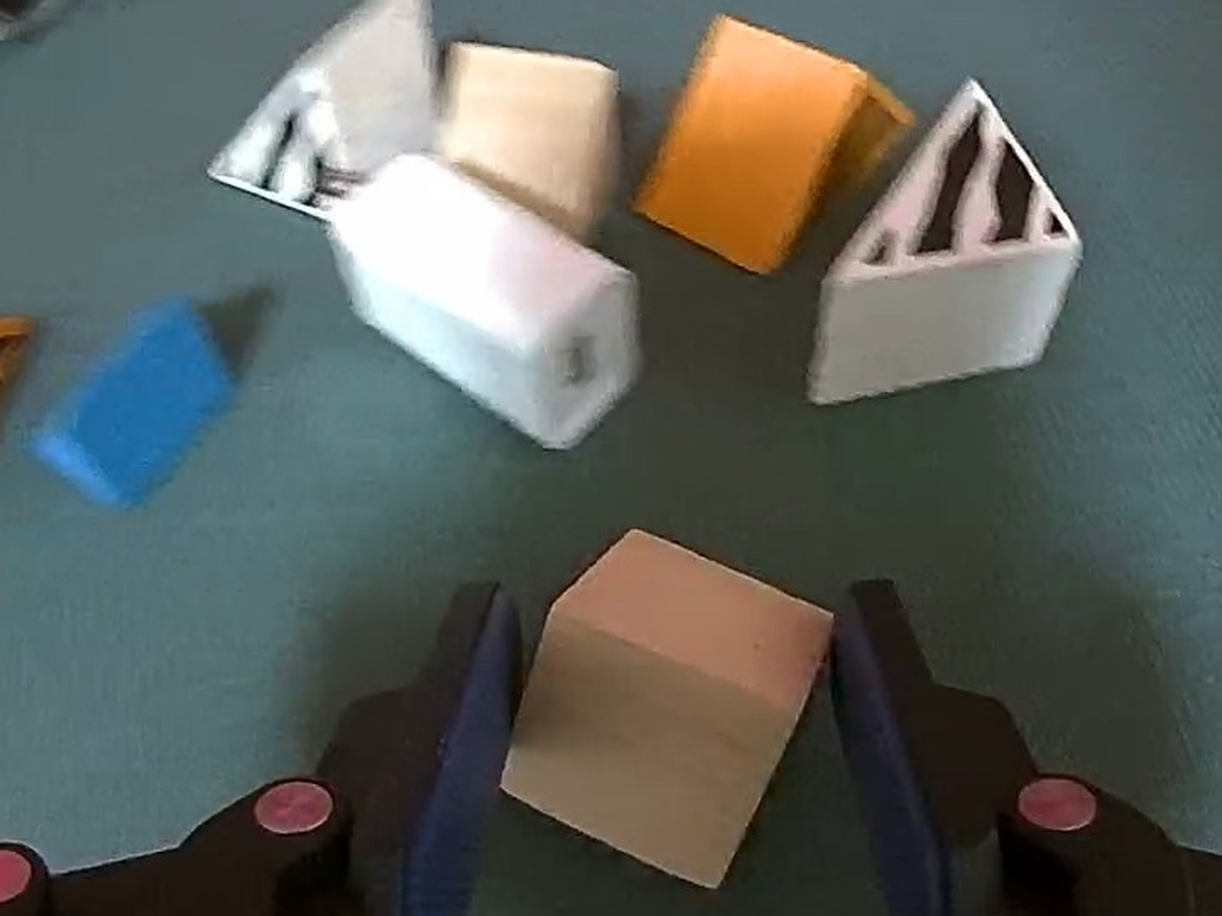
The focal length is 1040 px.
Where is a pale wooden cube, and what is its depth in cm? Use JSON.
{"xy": [673, 670], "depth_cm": 10.7}
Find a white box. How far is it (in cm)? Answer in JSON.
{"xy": [504, 303], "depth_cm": 14.5}
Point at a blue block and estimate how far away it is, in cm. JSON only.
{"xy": [119, 433], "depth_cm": 14.6}
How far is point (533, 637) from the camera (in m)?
0.141
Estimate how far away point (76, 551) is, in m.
0.148
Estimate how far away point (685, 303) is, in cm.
18.3
